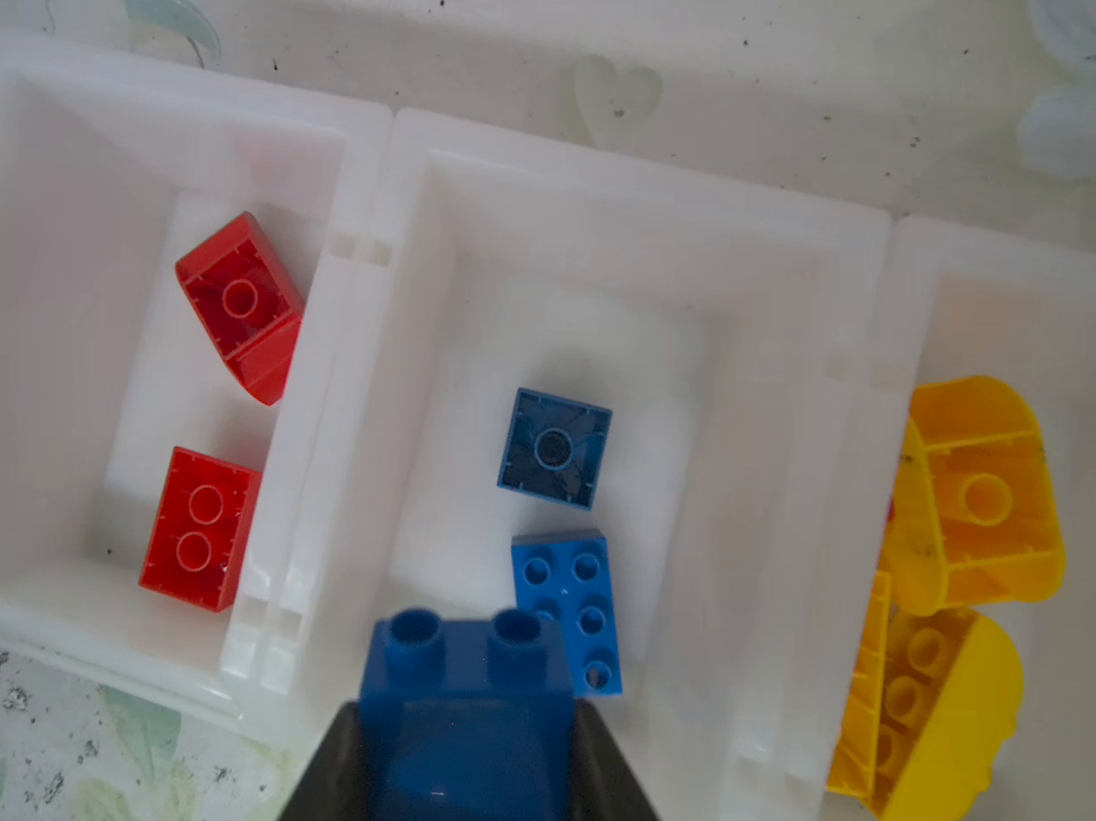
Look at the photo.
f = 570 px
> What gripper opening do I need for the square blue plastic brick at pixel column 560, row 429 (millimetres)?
31 millimetres
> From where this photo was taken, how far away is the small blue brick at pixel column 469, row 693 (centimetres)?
8.3 centimetres
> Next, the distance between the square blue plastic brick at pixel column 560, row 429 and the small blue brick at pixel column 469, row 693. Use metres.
0.115 metres
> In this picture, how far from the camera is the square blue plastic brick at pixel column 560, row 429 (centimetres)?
19.0 centimetres
